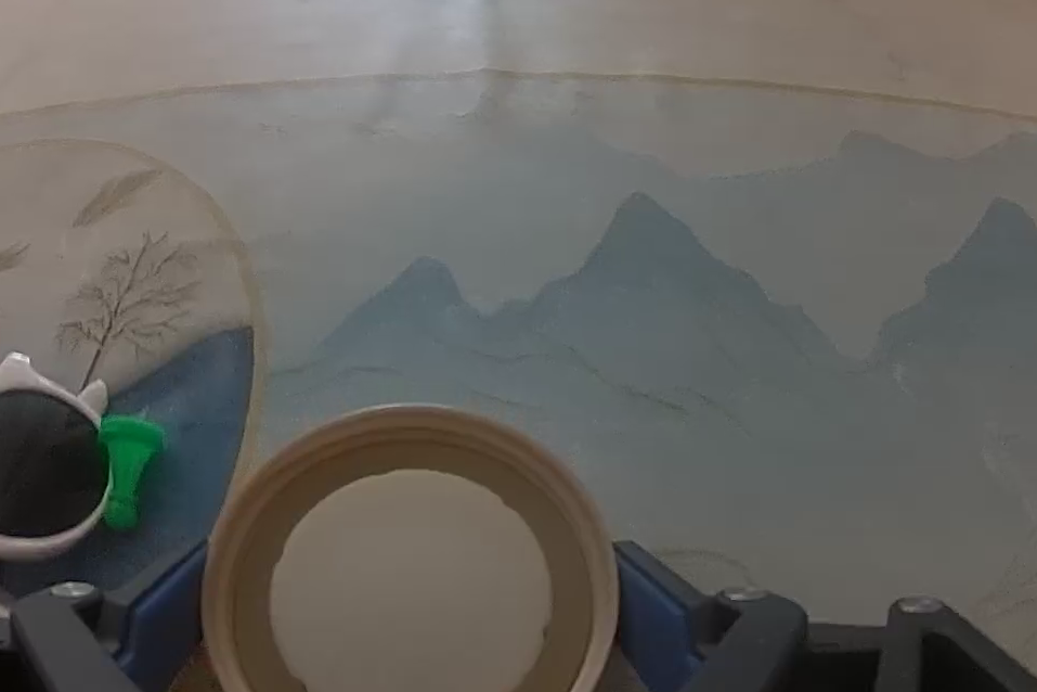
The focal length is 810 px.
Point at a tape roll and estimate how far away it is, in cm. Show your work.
Pixel: (410, 603)
Endpoints: (204, 591), (617, 591)
Size in the image = 617 - 204 = 413 px
Actual size ≈ 6.4 cm
Depth = focal length * actual size / size in the image = 810 * 6.4 / 413 = 12.6 cm
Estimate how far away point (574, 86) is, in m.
0.266
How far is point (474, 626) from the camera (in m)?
0.124
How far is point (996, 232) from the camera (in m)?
0.212
